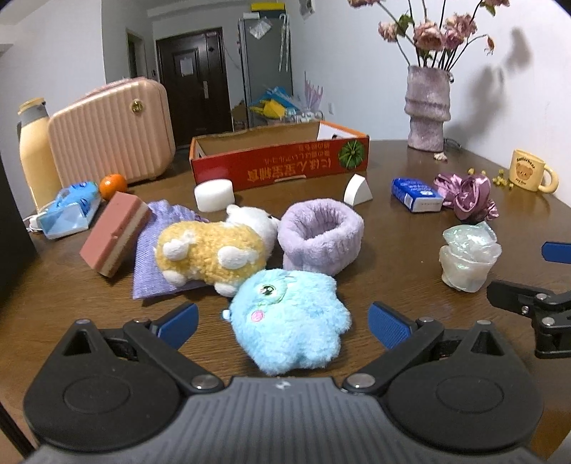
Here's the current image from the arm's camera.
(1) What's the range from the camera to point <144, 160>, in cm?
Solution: approx. 52.4 centimetres
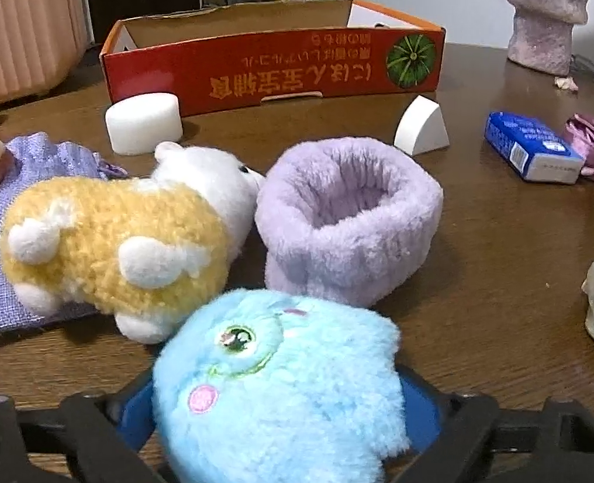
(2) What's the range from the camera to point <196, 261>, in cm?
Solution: approx. 15.6 centimetres
